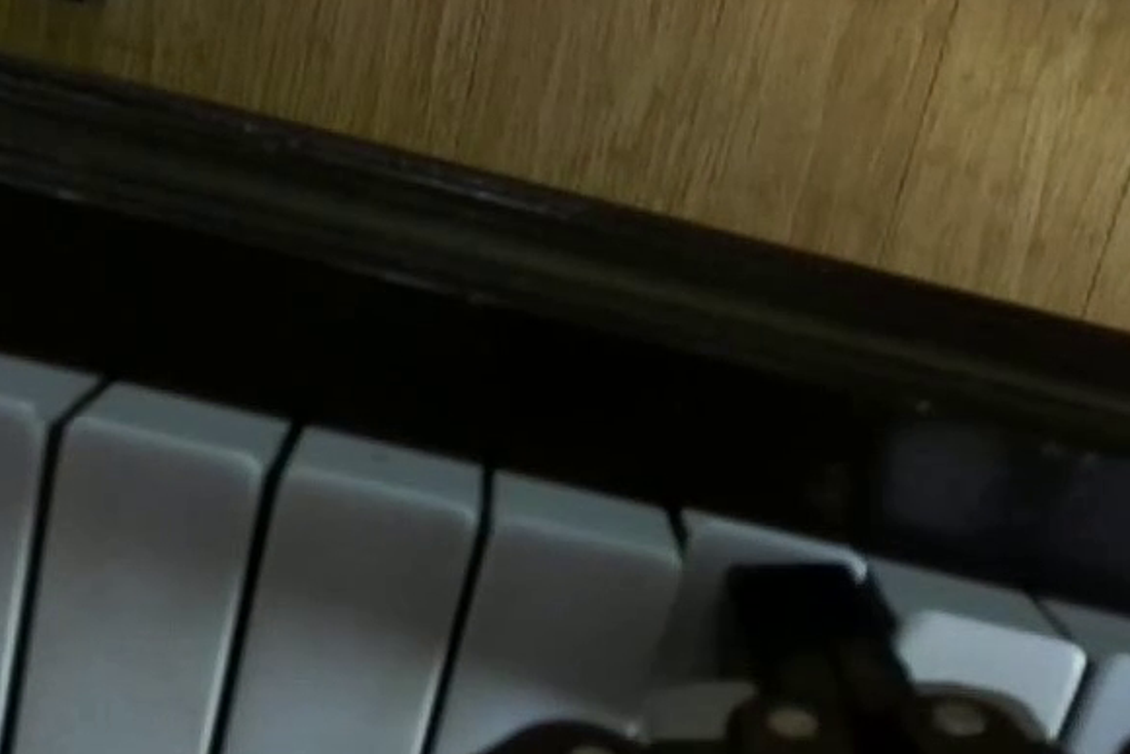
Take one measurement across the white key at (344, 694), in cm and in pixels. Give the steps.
Physical span ≈ 2.2 cm
Edge pixels: (239, 670), (430, 715)
Apparent span = sqrt((430 - 239)^2 + (715 - 670)^2) = 196 px
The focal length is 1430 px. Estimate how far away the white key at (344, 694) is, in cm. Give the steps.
Depth = focal length * physical span / apparent span = 1430 * 2.2 / 196 = 16.1 cm
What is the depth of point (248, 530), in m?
0.156
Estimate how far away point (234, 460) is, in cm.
15.4
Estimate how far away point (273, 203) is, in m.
0.175
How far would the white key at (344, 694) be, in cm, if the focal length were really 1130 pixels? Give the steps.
Depth = focal length * physical span / apparent span = 1130 * 2.2 / 196 = 12.7 cm
